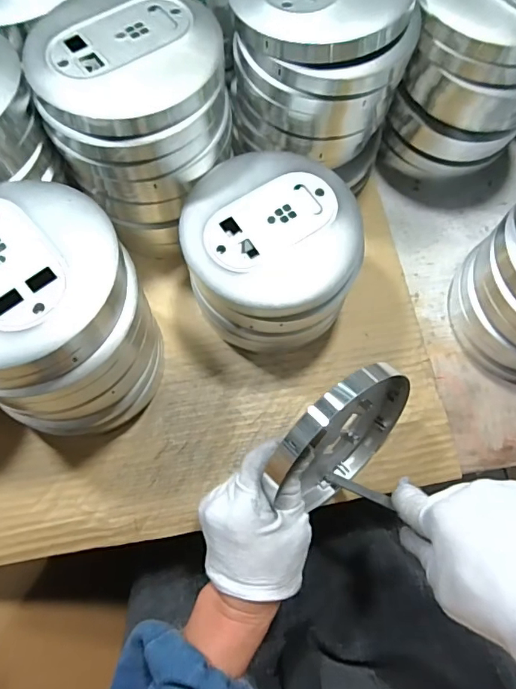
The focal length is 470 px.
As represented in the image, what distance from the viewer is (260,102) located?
392 mm

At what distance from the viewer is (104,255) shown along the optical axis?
29.4 centimetres

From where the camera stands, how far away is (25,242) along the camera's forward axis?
0.958 feet

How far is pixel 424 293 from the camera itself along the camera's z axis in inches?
18.13

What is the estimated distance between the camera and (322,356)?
0.436 m

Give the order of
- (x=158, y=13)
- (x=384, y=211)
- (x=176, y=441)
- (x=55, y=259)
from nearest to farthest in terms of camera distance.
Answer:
(x=55, y=259) < (x=158, y=13) < (x=176, y=441) < (x=384, y=211)

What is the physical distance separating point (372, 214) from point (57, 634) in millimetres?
550

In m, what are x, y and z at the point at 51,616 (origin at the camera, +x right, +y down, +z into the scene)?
(-0.218, 0.287, 0.501)

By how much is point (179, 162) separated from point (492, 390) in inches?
13.26

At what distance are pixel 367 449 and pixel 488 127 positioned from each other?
0.309m

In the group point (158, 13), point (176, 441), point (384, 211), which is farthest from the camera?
point (384, 211)

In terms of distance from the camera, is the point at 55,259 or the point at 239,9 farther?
the point at 239,9

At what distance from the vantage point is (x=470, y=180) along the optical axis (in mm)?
502

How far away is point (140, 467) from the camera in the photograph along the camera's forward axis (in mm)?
405

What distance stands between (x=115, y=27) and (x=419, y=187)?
319 millimetres

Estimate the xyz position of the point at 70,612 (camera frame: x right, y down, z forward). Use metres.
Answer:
(-0.206, 0.293, 0.519)

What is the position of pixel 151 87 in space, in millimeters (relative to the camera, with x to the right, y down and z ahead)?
(-73, -177, 325)

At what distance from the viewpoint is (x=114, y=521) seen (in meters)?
0.391

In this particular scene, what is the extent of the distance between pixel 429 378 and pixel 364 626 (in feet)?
0.739

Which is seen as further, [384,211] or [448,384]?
[384,211]

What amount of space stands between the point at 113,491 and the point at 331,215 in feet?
0.935

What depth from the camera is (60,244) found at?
0.951 ft

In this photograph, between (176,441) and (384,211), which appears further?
(384,211)
